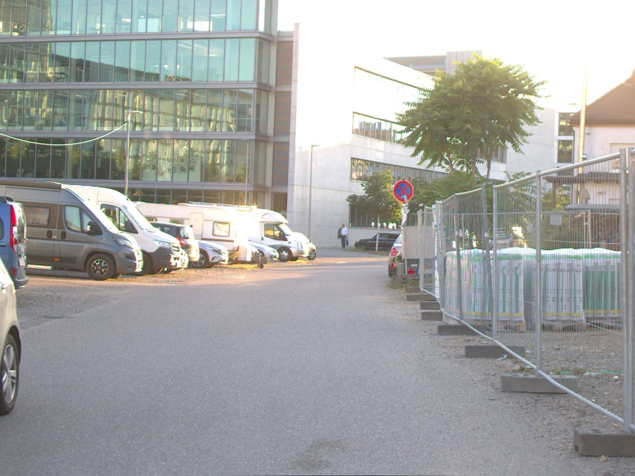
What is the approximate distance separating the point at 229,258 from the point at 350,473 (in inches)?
1682

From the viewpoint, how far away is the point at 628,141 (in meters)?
55.0

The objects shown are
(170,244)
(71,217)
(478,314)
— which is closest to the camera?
(478,314)

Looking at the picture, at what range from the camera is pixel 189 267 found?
4355cm

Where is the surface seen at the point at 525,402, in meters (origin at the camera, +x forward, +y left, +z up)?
(11.73, -1.80, -1.41)

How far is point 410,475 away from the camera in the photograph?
8319mm

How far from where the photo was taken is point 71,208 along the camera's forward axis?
36679 mm

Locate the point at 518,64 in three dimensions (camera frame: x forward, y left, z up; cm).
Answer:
(3817, -565, 485)

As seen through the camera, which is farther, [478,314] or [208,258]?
[208,258]

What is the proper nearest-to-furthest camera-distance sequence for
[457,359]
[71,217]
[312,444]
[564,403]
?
[312,444] < [564,403] < [457,359] < [71,217]

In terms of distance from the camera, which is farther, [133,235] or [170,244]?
[170,244]

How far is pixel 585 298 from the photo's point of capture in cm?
2027

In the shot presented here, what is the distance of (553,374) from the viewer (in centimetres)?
1397

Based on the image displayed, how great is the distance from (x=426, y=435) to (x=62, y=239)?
28.0 metres

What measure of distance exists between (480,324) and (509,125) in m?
18.9

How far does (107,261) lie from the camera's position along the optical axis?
36678mm

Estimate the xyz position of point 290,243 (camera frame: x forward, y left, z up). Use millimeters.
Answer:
(69339, 1360, -273)

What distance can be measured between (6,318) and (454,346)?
851cm

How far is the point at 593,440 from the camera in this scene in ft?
28.6

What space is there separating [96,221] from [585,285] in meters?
19.2

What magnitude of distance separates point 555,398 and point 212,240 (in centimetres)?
3932

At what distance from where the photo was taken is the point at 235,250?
168ft

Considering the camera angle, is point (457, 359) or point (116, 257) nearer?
point (457, 359)
